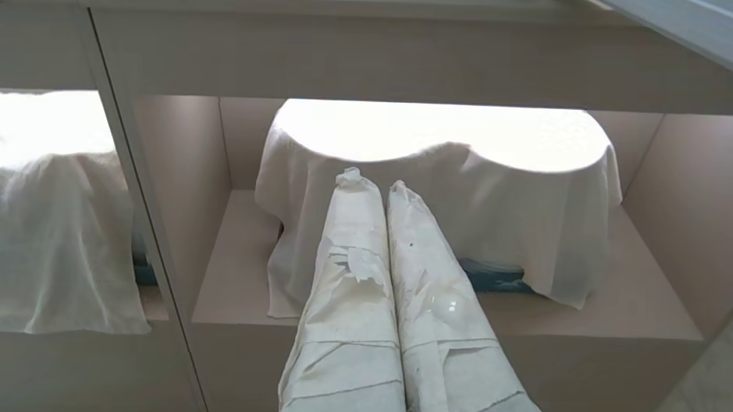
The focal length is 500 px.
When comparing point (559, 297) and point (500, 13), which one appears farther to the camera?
point (559, 297)

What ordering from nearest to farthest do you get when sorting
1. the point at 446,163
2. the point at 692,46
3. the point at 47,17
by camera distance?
the point at 692,46, the point at 47,17, the point at 446,163

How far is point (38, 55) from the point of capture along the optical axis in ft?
1.647

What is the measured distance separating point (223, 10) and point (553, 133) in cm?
51.7

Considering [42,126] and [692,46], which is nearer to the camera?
[692,46]

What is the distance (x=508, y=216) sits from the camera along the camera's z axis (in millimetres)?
756

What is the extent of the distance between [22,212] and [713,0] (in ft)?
2.796

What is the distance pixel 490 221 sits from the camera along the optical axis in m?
0.766

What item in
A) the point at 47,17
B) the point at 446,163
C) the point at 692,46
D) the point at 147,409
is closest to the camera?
the point at 692,46

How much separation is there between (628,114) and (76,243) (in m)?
0.969

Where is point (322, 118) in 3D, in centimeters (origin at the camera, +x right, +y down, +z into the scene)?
(-6.7, -13.1, 77.5)

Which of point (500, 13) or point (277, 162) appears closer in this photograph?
point (500, 13)

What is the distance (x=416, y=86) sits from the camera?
1.739 feet

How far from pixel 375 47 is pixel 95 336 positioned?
0.654 meters

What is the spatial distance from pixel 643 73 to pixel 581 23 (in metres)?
0.094

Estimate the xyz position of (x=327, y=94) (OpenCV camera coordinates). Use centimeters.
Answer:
(-4.1, -11.5, 53.3)

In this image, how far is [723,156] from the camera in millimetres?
810

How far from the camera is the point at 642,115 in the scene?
965mm

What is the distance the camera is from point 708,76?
531 millimetres

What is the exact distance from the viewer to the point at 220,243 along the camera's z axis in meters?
0.913

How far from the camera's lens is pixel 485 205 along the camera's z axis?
750 millimetres

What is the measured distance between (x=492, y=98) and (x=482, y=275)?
383 mm

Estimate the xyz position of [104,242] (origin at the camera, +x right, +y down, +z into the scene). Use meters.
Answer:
(-0.402, 0.055, 0.755)
